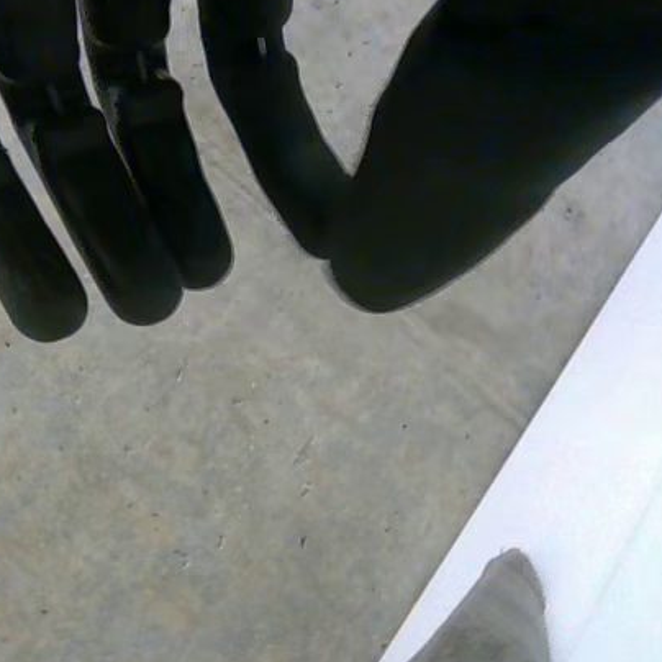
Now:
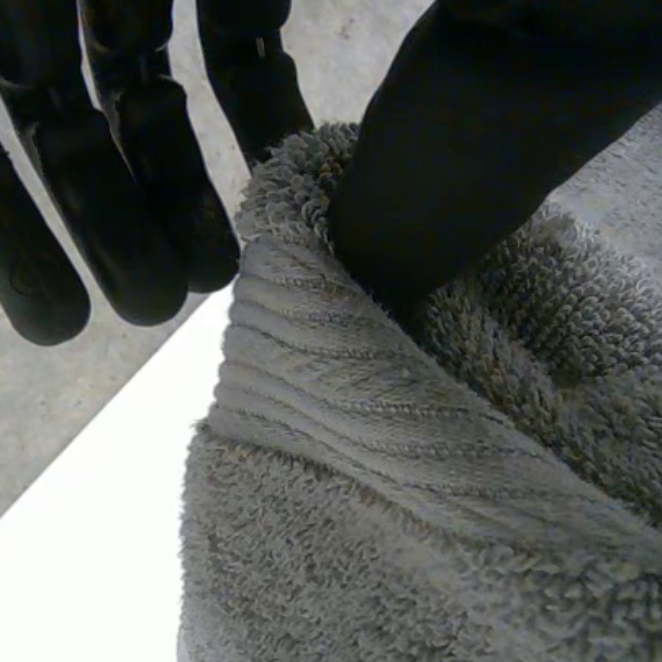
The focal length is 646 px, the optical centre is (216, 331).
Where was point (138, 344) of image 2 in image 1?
[485, 447]
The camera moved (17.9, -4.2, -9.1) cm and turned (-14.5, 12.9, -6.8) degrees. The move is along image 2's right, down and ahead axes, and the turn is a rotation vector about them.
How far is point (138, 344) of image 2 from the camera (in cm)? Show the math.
Match in image 1: (485, 447)
Lens distortion: small
Without the rotation = (485, 447) rotated by (14.5, -12.9, 6.8) degrees = (318, 300)
Shift in x = 318 − 138 = 180 px
Pixels from centre = 318 − 216 = 102 px
Depth = (focal length × move right − pixels from centre × move ahead) / shift = (646 × 17.9 − 102 × (-9.1)) / 180 = (11563.4 − (-928.2)) / 180 = 12491.6 / 180 = 69.4 cm
